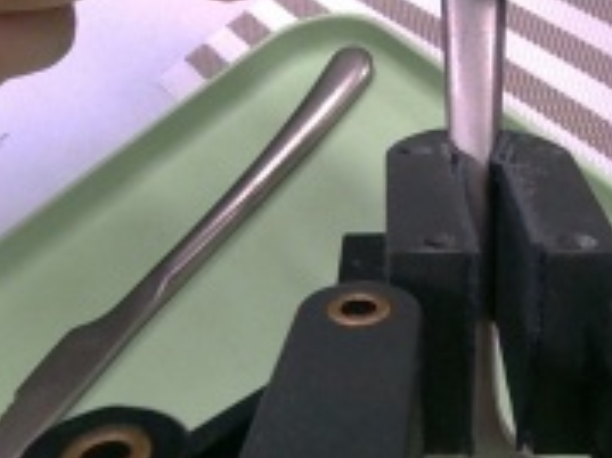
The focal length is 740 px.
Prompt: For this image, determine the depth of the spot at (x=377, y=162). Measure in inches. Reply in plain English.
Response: That's 9.8 in.

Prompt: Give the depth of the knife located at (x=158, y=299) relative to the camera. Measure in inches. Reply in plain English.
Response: About 9.7 in.

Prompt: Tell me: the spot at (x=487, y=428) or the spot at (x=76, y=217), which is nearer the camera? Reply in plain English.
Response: The spot at (x=487, y=428) is nearer.

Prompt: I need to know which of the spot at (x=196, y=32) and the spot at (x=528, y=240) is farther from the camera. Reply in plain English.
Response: The farther one is the spot at (x=196, y=32).

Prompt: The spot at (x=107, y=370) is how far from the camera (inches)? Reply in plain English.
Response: Its depth is about 9.5 in.

